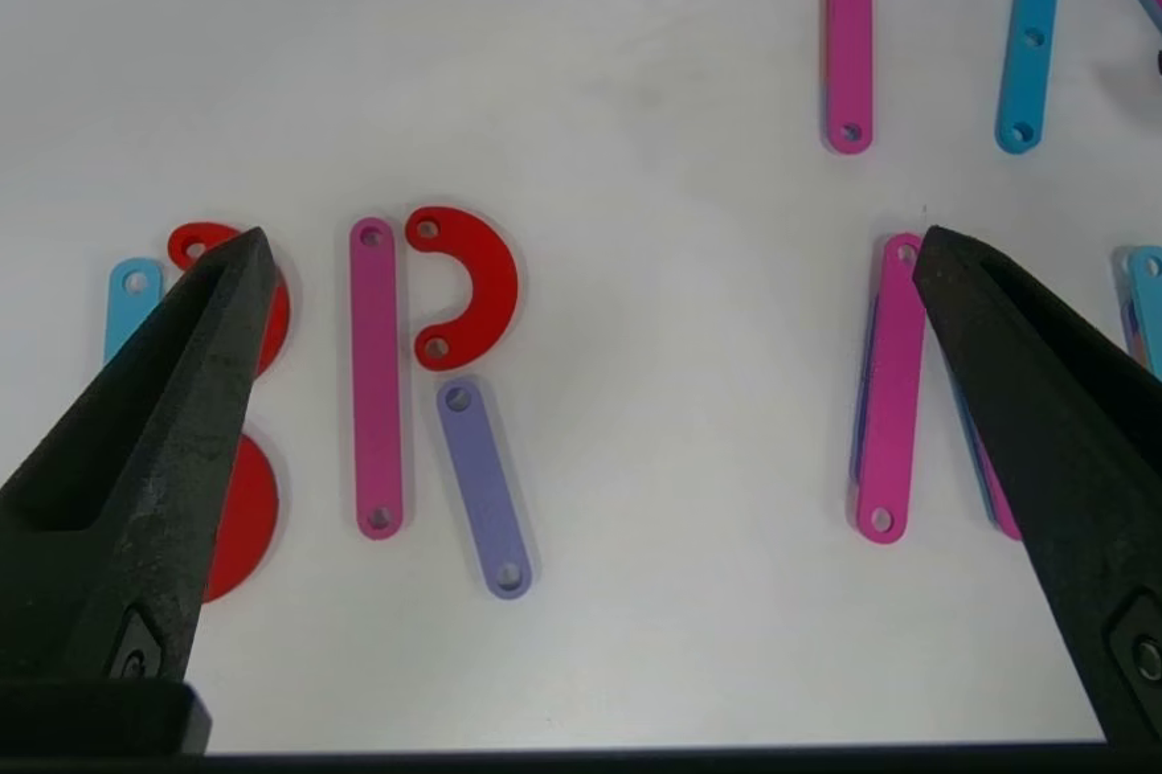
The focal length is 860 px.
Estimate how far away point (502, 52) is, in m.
0.389
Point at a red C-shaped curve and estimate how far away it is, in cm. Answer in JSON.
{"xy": [442, 229], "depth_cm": 36.2}
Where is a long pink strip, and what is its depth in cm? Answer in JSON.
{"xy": [895, 345], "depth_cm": 35.6}
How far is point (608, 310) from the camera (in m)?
0.361
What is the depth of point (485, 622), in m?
0.327
